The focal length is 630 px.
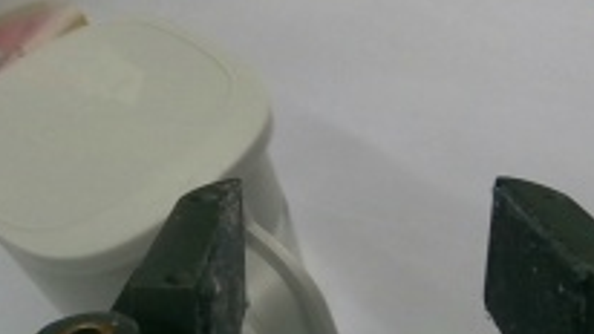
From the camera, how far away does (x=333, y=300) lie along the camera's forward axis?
0.795ft

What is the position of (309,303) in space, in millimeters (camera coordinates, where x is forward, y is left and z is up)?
(150, -3, -33)

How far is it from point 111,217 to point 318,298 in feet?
0.174

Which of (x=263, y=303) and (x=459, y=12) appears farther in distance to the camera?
(x=459, y=12)

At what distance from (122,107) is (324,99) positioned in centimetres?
17.4

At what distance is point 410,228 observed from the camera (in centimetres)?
25.9

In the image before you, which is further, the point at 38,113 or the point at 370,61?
the point at 370,61

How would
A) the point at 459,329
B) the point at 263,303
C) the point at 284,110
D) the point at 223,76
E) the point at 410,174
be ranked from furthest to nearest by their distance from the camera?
the point at 284,110
the point at 410,174
the point at 459,329
the point at 223,76
the point at 263,303

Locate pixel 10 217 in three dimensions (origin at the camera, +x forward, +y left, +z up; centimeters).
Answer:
(14.5, 6.5, -1.2)

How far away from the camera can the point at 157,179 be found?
13.4cm

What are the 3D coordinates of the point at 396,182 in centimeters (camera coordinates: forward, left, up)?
(27.8, -4.4, -0.7)

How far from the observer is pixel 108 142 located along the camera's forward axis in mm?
157

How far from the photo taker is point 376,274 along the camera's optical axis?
0.246 metres

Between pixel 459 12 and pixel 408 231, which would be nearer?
pixel 408 231

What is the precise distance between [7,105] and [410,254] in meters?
0.155

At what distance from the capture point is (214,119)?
15.1cm

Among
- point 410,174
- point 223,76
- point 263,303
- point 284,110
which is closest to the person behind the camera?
point 263,303

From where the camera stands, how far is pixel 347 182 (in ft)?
0.931

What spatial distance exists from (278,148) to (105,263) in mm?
193

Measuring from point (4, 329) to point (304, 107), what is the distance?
17.3 cm

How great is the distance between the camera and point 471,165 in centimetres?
27.7

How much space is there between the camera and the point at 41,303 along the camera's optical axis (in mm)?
269

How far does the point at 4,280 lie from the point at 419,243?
18.5cm
